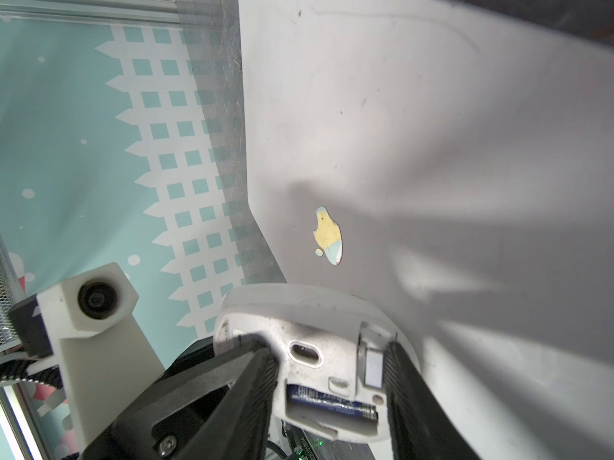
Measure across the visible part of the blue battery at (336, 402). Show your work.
Actual size ≈ 4.2 cm
Edge pixels: (286, 391), (377, 412)
Size in pixels = sqrt((377 - 286)^2 + (412 - 391)^2) = 93 px
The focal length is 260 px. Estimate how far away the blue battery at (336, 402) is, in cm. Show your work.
Depth = focal length * actual size / size in pixels = 260 * 4.2 / 93 = 11.7 cm
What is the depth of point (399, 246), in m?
0.107
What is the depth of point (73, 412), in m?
0.124
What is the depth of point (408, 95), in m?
0.083
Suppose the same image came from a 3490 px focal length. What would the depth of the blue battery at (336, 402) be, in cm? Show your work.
Depth = focal length * actual size / size in pixels = 3490 * 4.2 / 93 = 157.6 cm
